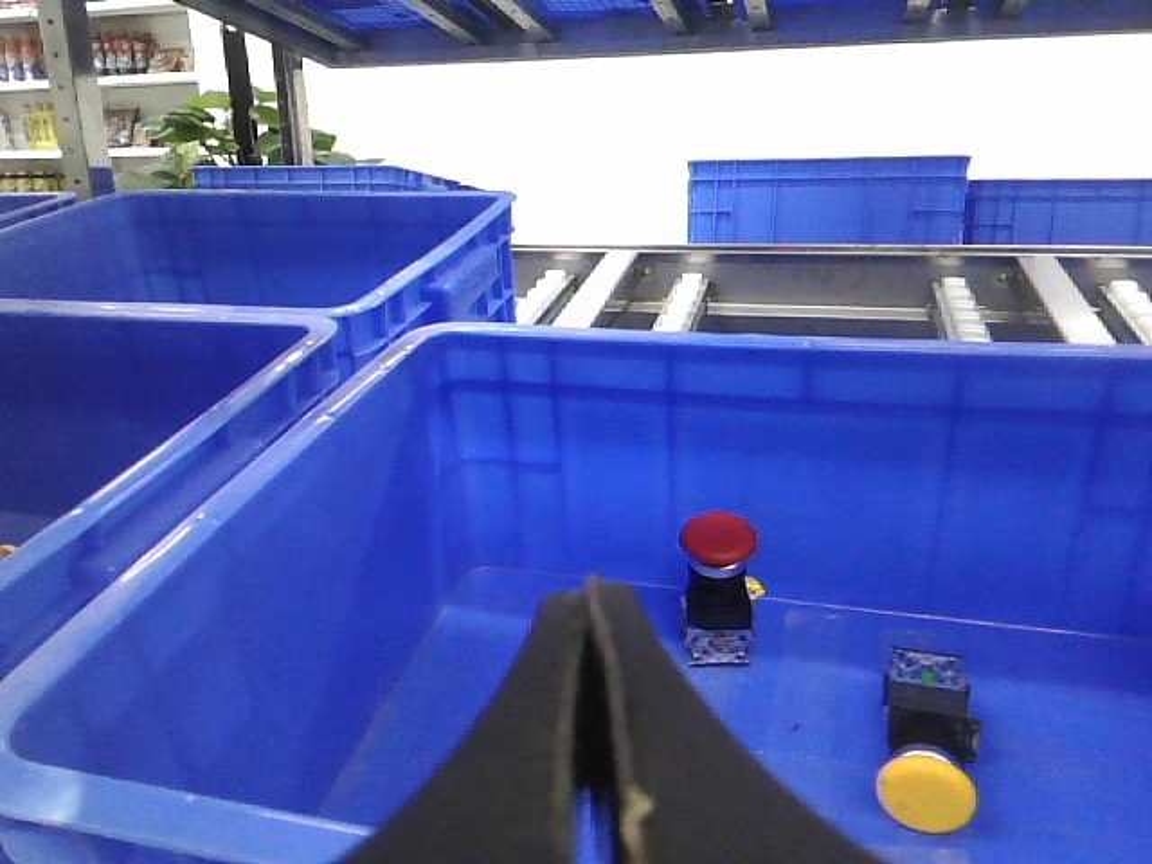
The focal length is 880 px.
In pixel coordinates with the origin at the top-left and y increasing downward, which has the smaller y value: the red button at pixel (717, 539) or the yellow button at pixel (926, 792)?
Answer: the red button
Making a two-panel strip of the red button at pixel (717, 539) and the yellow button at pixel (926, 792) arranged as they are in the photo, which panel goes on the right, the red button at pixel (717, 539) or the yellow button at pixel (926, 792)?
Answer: the yellow button
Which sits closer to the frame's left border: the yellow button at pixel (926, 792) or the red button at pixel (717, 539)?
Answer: the red button
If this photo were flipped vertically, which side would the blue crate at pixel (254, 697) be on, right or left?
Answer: left
